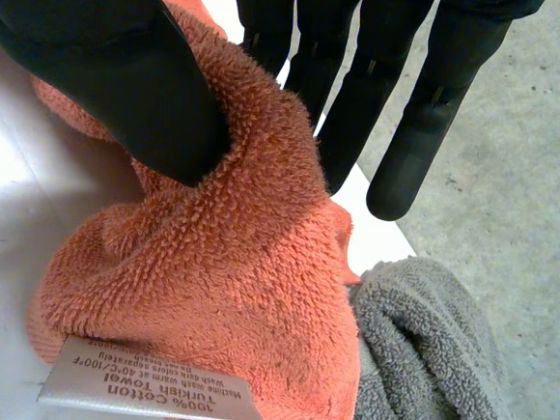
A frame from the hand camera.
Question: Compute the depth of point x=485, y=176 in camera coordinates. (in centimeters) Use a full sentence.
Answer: The estimated depth of point x=485, y=176 from the camera is 57.1 centimeters.

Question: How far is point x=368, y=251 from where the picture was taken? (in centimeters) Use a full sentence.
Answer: From the viewpoint of this photo, point x=368, y=251 is 42.8 centimeters away.

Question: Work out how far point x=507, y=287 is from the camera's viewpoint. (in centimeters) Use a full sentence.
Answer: The camera is separated from point x=507, y=287 by 58.3 centimeters.

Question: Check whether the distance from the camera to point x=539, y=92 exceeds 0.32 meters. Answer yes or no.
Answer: Yes

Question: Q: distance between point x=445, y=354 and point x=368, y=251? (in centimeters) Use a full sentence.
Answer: Point x=368, y=251 lies at a distance from point x=445, y=354 of about 22.6 centimeters.

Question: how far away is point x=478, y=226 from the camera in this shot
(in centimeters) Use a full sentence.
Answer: From the lens, point x=478, y=226 is about 58.6 centimeters away.

